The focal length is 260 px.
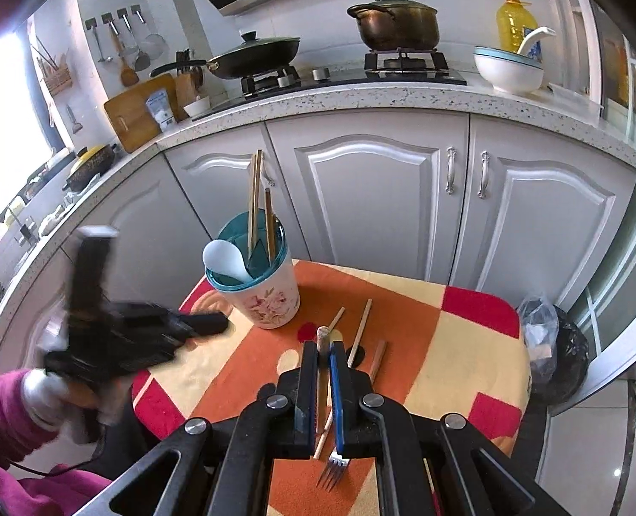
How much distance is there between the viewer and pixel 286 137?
22.45 inches

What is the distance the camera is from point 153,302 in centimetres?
80.4

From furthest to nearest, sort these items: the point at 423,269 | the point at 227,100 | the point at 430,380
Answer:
the point at 227,100 > the point at 423,269 > the point at 430,380

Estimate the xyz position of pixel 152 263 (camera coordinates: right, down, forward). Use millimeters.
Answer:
(-578, 8, 788)

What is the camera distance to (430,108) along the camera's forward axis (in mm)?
394

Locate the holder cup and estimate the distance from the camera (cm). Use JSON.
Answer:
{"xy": [268, 296], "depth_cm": 33.0}

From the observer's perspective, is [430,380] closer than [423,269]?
Yes

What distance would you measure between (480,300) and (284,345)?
306 millimetres

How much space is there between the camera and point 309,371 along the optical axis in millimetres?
89

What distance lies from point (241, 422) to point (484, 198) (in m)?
0.588

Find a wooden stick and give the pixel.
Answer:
(323,336)

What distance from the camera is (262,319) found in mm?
368

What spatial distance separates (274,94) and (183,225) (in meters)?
0.597

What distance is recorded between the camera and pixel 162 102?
2.744 feet

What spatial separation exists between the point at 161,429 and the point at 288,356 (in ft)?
0.808

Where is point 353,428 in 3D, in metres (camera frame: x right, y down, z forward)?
(0.011, 0.050, 0.065)

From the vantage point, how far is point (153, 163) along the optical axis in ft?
2.367

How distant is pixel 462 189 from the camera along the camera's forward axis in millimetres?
489

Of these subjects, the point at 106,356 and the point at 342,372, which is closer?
the point at 342,372
